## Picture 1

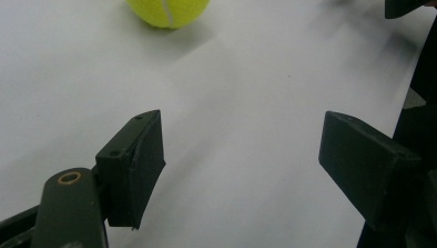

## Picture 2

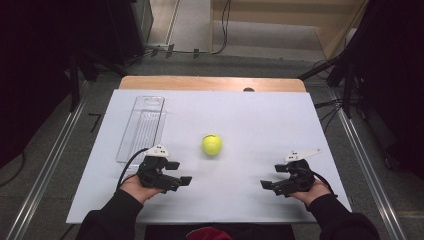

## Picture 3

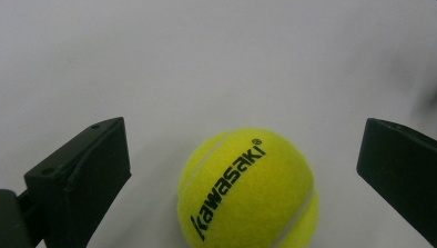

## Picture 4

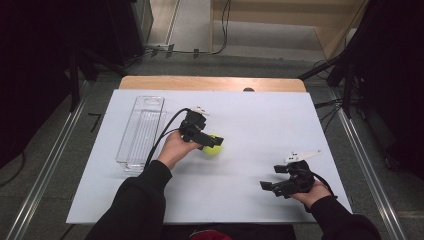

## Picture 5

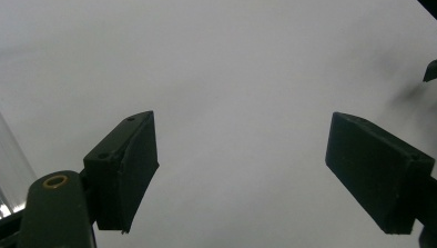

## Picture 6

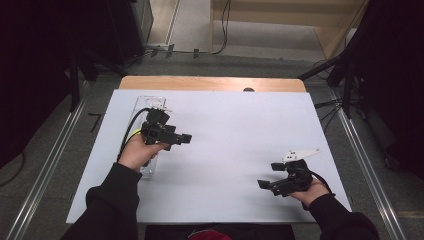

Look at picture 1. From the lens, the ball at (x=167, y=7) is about 158 millimetres away.
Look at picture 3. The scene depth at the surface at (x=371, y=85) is 226 millimetres.
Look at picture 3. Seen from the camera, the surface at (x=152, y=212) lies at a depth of 136 millimetres.
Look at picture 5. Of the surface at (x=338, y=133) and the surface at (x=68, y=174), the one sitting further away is the surface at (x=338, y=133).
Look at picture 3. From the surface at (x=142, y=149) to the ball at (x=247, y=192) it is 86 millimetres.
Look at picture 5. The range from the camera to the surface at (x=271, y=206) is 204 millimetres.
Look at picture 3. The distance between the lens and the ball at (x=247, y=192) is 87 millimetres.
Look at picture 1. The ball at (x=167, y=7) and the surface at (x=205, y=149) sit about 98 millimetres from each other.
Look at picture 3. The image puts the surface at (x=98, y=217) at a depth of 74 millimetres.
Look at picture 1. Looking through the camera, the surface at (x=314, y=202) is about 175 millimetres away.
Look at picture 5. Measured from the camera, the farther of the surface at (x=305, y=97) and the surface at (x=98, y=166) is the surface at (x=305, y=97).
